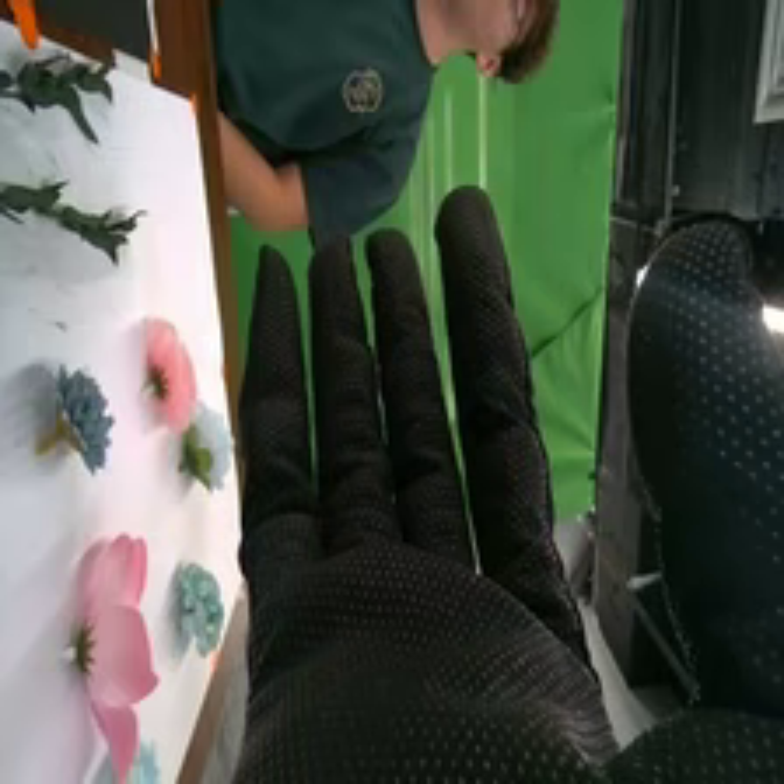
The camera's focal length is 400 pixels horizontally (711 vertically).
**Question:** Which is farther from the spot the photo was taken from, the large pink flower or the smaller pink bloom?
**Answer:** It would be the smaller pink bloom.

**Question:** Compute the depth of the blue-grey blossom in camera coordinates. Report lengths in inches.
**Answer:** Close to 8 inches.

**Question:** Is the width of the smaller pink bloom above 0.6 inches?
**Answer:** yes

